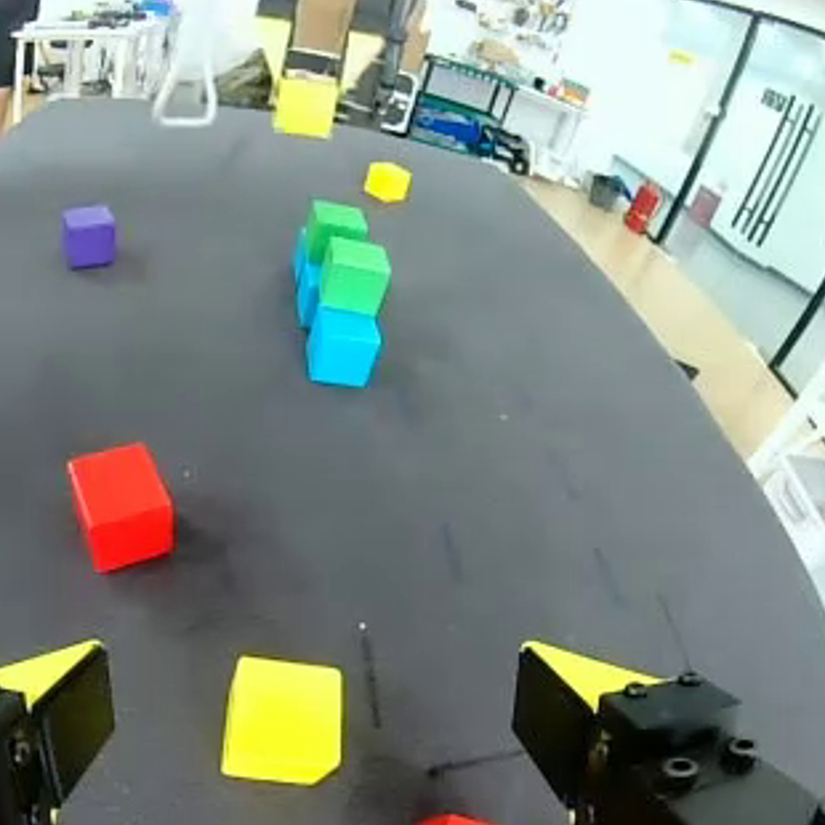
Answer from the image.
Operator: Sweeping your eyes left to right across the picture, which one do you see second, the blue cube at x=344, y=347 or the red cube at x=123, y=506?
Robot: the blue cube
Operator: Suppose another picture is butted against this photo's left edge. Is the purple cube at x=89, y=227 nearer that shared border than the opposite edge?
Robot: yes
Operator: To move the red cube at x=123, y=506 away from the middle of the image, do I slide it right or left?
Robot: left
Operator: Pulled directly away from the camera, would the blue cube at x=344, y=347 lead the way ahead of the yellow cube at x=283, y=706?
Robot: yes
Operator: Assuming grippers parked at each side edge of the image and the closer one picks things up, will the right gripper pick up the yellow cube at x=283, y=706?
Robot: no
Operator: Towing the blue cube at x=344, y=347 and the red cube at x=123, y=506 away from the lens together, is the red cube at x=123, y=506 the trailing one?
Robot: yes
